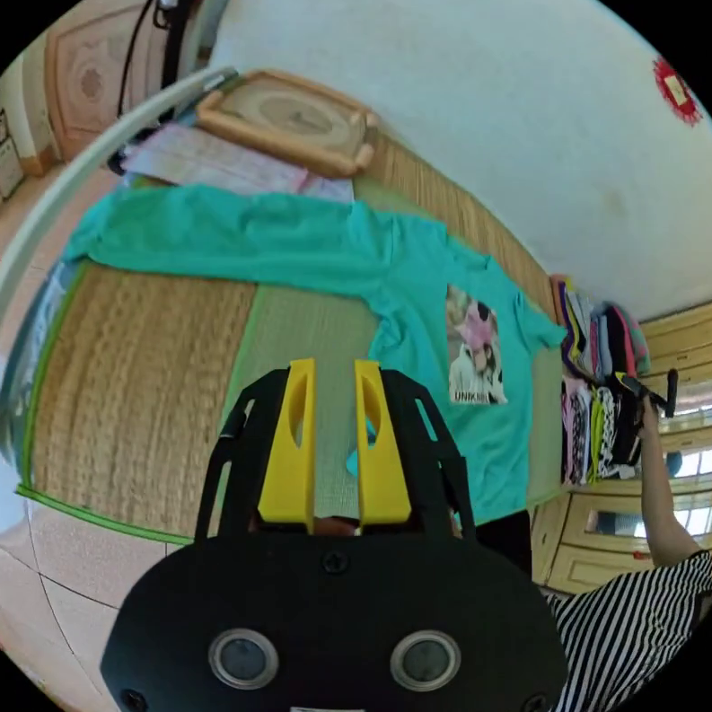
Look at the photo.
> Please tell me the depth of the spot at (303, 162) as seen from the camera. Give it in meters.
~0.426 m
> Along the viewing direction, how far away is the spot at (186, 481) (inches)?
~10.2 in
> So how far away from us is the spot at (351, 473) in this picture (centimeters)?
~36.3 cm
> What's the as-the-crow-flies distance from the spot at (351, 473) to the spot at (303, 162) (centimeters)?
~59.0 cm
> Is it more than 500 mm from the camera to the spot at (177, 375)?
No
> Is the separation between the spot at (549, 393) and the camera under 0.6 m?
No
